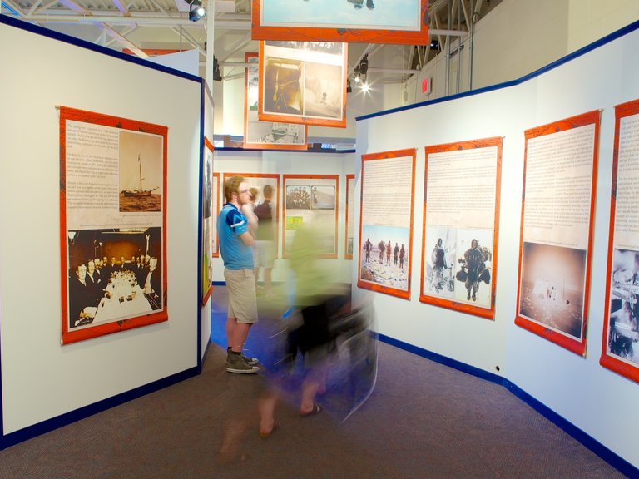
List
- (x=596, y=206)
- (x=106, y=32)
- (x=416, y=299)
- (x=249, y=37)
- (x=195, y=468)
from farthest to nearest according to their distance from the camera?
(x=249, y=37) → (x=106, y=32) → (x=416, y=299) → (x=596, y=206) → (x=195, y=468)

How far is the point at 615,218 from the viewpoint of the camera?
311 centimetres

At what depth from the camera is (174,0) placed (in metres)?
8.79

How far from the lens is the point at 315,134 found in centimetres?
1405

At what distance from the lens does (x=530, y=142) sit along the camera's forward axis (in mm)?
4125

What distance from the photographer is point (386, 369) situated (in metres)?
4.81

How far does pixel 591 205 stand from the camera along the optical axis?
3.36 meters

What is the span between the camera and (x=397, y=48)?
1337 cm

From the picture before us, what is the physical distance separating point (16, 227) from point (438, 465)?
3240 mm

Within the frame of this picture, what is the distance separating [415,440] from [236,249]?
7.49 ft

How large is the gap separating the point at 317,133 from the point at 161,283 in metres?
10.8

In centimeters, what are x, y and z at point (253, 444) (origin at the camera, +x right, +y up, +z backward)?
(-46, -143, -312)

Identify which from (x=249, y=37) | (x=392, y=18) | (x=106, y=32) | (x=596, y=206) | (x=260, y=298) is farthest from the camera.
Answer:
(x=249, y=37)

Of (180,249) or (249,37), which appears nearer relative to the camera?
(180,249)

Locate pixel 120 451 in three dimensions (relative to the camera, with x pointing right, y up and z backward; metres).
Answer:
(-1.34, -1.42, -2.97)

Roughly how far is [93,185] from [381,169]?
359 cm

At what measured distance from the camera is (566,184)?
143 inches

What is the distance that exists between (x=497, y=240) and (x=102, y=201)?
3.65 metres

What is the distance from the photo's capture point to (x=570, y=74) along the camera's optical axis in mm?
3638

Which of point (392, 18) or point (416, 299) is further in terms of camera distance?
point (416, 299)

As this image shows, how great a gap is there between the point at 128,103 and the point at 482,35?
7061 mm

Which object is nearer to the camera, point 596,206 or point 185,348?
point 596,206

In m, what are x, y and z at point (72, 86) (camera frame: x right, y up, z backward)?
(-1.83, 1.13, -3.27)
